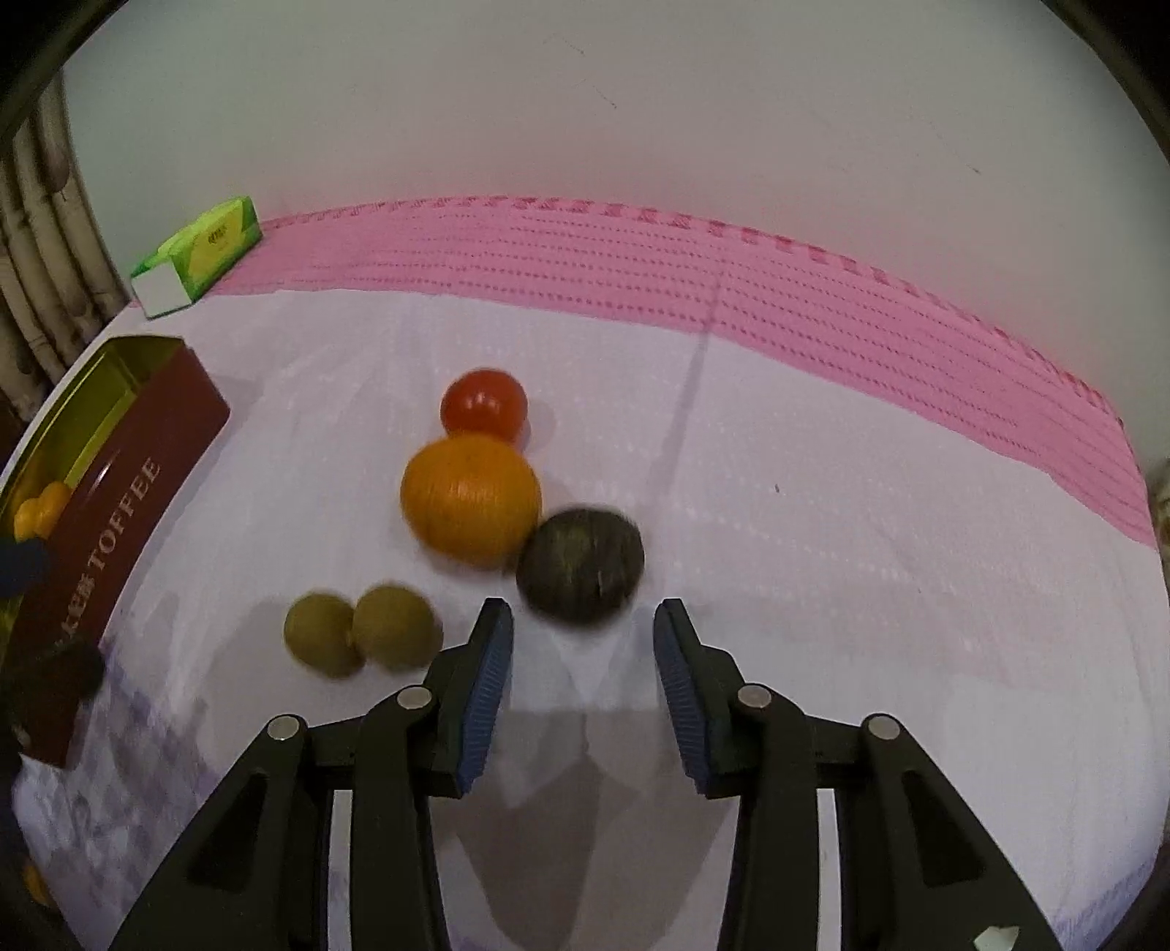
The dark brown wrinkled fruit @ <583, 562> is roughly 0.032 meters across.
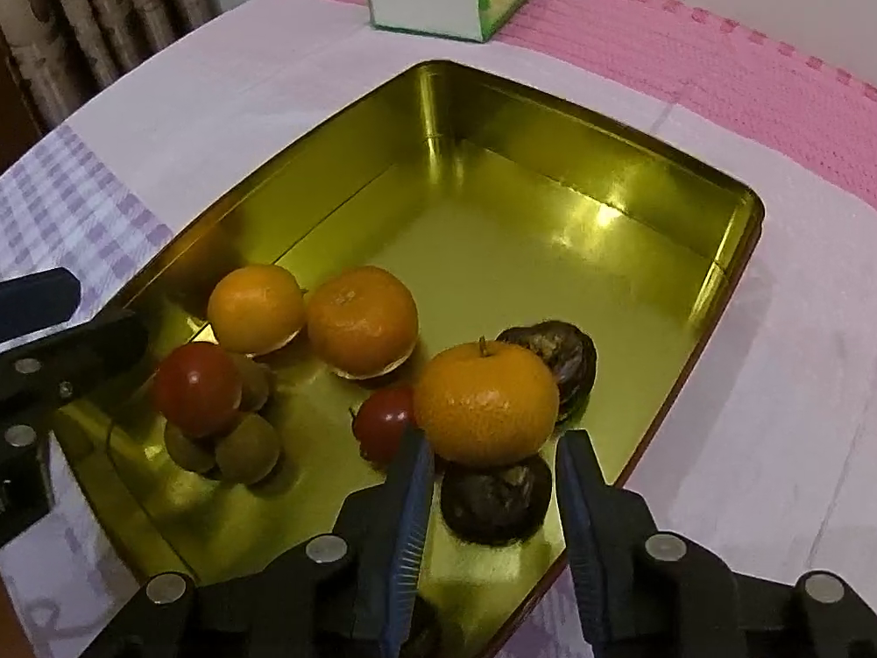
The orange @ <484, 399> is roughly 0.041 meters across.
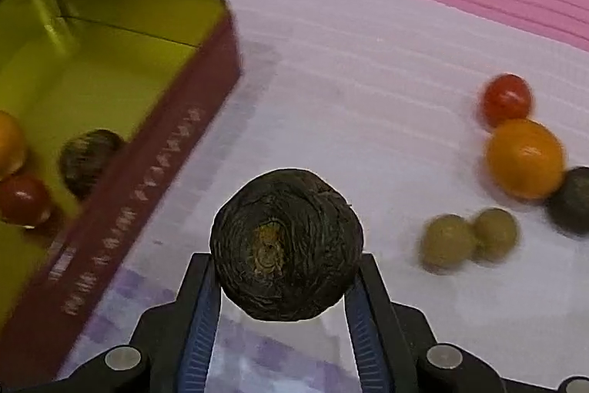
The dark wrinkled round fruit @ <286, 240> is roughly 0.036 meters across.
